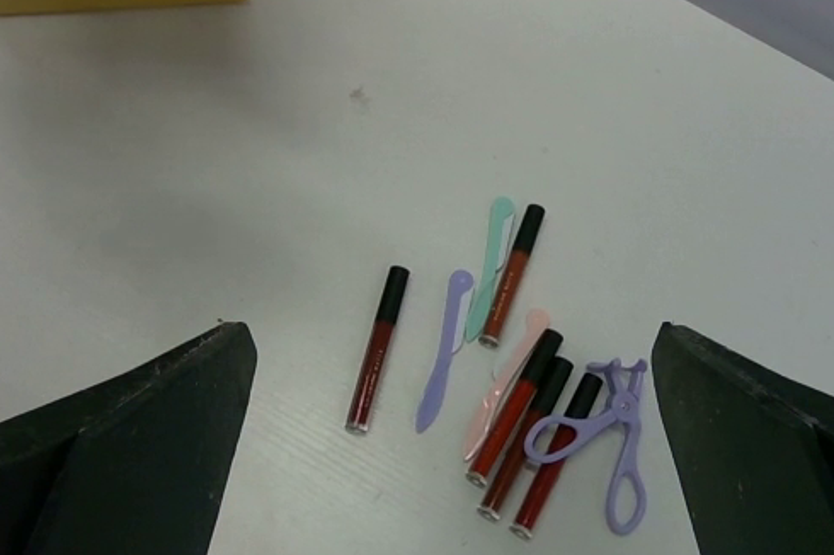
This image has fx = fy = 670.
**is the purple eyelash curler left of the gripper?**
Nope.

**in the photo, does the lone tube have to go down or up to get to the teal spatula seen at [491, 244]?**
Up.

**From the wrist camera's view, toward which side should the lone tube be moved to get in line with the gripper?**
Right.

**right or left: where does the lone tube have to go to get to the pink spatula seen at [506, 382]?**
Right.

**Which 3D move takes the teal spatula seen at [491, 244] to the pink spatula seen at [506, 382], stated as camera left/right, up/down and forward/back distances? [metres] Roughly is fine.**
Right: 0.01 m, down: 0.08 m, back: 0.04 m.

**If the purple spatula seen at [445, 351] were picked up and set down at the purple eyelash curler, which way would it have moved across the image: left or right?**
Right.

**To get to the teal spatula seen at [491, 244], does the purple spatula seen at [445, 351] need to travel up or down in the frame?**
Up.

